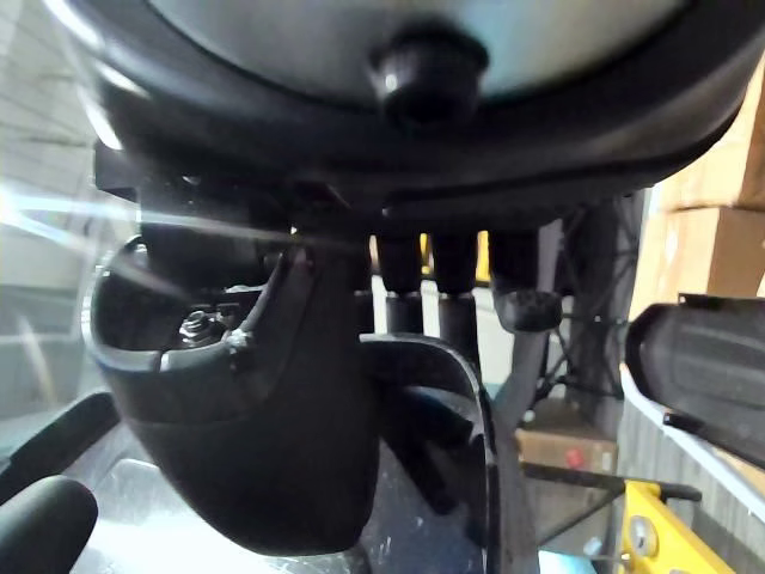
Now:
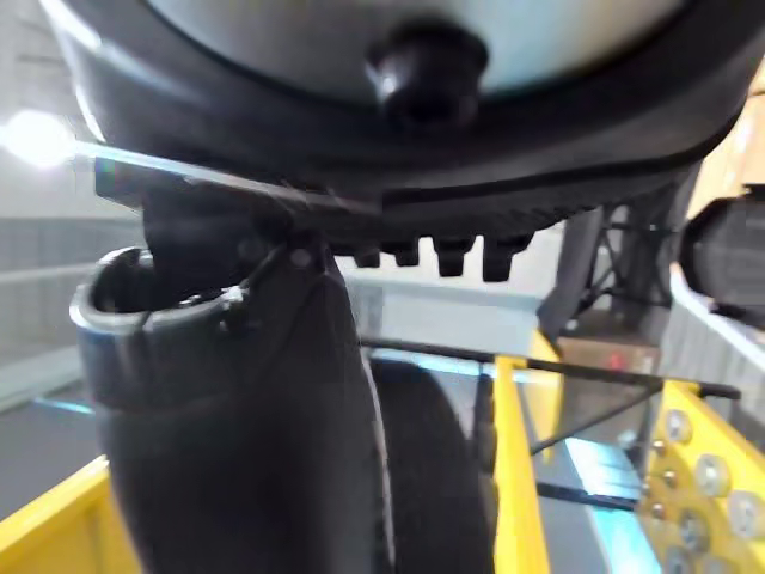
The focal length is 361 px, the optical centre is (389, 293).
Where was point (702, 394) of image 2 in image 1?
[663, 496]
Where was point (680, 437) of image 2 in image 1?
[647, 549]
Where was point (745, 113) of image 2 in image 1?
[672, 225]
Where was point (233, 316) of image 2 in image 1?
on the gripper
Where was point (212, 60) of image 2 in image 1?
on the gripper
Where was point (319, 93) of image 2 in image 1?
on the gripper
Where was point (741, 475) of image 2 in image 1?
out of view
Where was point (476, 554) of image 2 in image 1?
out of view
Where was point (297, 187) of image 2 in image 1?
on the gripper
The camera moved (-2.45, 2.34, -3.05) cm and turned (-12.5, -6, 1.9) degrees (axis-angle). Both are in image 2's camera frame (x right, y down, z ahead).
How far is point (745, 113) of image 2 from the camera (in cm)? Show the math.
Same point in image 1: (672, 225)
Lens distortion: too large to triangulate
Depth: about 40.2 cm
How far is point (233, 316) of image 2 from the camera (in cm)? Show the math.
Same point in image 1: it moves with the camera, so can't triangulate
Depth: about 5.6 cm
